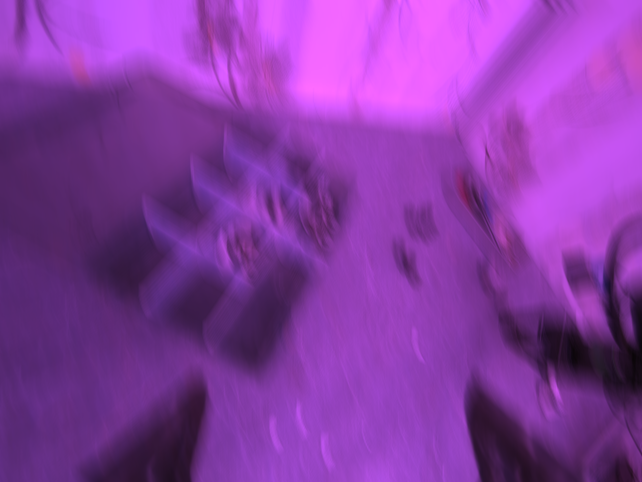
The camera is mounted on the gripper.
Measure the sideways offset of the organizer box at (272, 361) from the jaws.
left by 6.3 centimeters

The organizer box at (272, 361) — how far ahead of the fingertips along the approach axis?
13.3 centimeters

